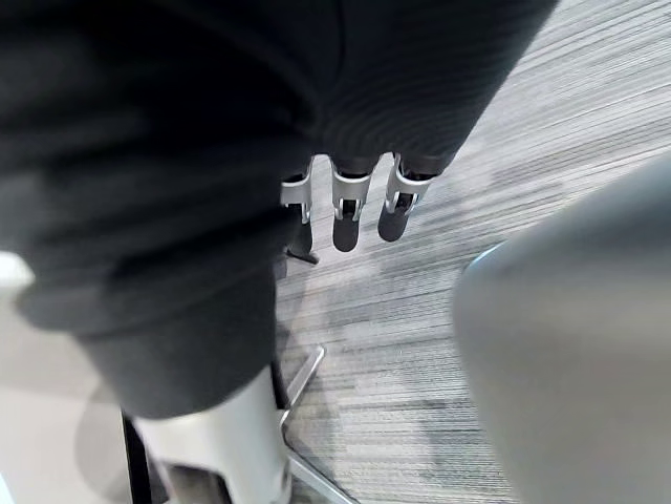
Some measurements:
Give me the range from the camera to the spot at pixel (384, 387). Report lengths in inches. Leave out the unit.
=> 23.9
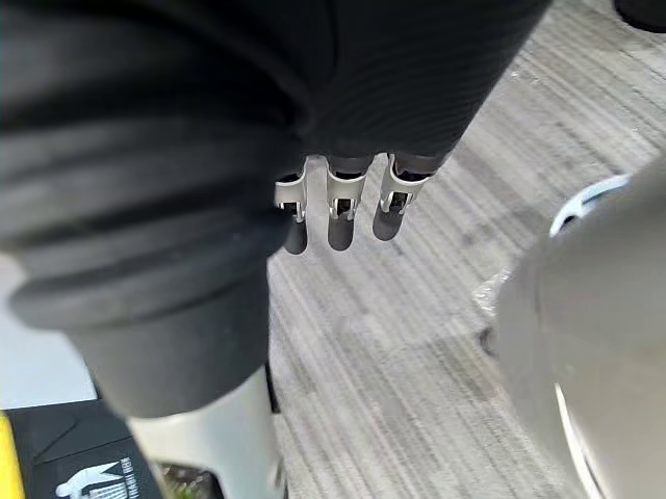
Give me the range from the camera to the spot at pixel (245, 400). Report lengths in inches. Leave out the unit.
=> 2.6
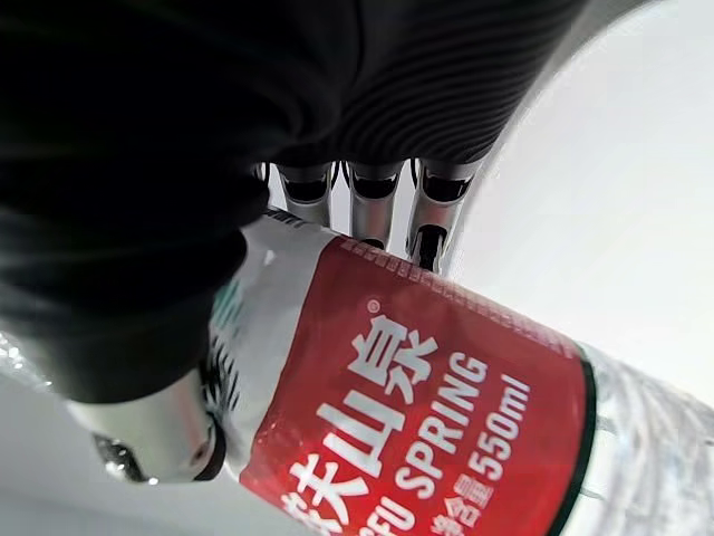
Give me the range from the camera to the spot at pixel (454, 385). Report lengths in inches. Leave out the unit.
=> 3.2
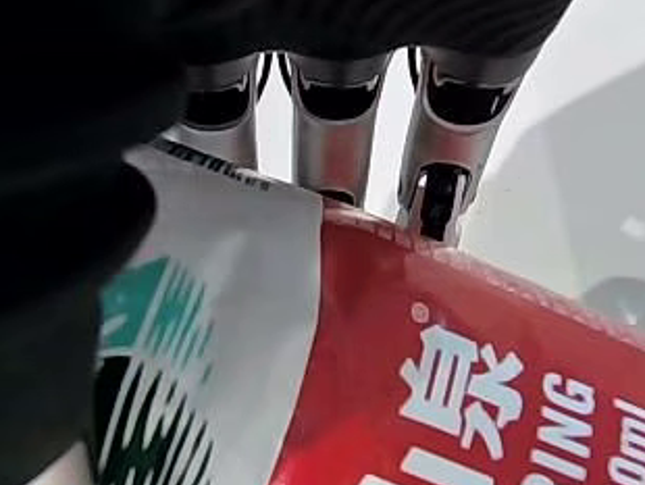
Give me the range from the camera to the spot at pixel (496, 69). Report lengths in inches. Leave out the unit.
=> 4.0
